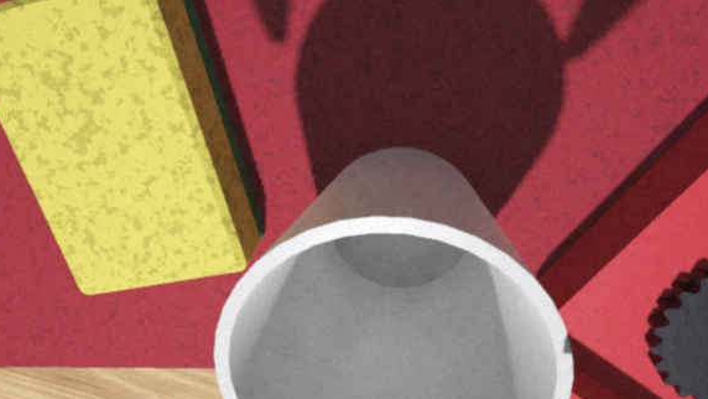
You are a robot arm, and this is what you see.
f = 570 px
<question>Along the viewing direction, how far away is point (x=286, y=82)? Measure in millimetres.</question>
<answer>174 mm</answer>
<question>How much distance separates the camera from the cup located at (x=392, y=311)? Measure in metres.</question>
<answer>0.184 m</answer>
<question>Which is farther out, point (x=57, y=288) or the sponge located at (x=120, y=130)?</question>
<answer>Point (x=57, y=288)</answer>
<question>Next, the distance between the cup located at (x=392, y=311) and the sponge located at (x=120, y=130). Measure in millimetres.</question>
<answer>99 mm</answer>
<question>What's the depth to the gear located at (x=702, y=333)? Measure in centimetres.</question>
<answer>18.1 cm</answer>
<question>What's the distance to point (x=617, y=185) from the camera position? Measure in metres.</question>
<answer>0.176 m</answer>
